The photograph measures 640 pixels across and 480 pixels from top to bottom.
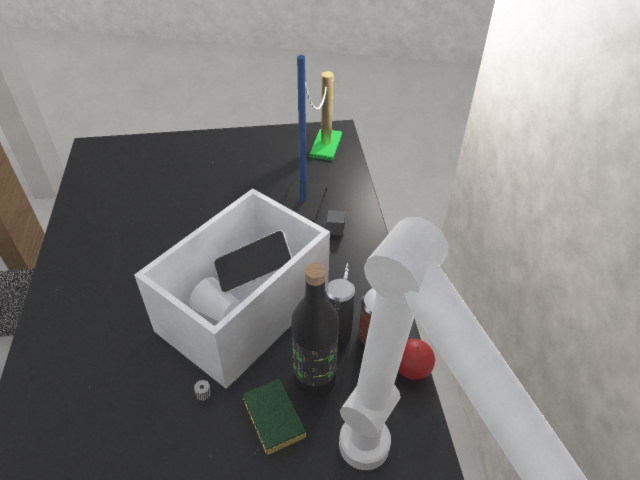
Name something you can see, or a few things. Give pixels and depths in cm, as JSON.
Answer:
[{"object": "can", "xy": [343, 304], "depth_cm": 98.8}, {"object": "bottle", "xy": [315, 337], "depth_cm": 85.9}]

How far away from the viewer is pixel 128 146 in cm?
151.6

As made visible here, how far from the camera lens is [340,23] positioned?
3.665m

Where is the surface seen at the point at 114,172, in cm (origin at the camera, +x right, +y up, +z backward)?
(-53.3, 17.5, -143.6)

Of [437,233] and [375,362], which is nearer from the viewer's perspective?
[437,233]

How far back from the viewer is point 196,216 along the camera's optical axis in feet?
4.336

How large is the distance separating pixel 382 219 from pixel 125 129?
7.533 feet

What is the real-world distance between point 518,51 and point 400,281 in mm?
1000

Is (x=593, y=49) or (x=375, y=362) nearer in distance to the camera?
(x=375, y=362)

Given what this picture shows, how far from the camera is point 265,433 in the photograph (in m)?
0.917

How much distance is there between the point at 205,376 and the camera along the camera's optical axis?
40.15 inches

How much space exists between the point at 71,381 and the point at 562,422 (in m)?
1.060

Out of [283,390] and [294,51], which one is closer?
[283,390]

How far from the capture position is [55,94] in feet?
11.182

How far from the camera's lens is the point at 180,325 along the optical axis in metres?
0.964

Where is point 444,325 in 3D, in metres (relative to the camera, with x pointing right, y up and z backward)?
(0.121, -0.083, -0.538)

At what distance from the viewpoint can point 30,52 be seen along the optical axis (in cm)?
378.4

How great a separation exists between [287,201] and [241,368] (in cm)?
46.7
